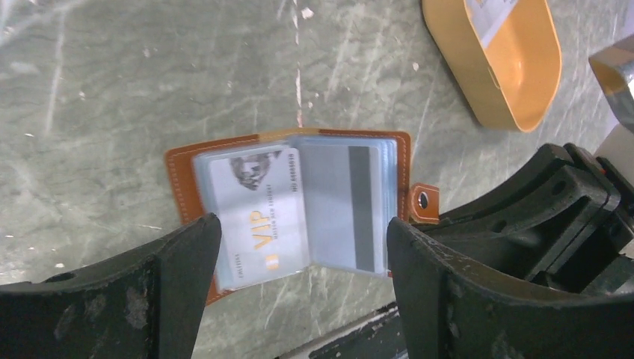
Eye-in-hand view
In camera coordinates, the spot at x=99, y=123 has a depth of 166 mm.
Going straight from the spot at x=28, y=157 to the spot at x=346, y=117 covers 192 mm.
Seen from the camera, the spot at x=557, y=150 lies at a depth of 168 mm.
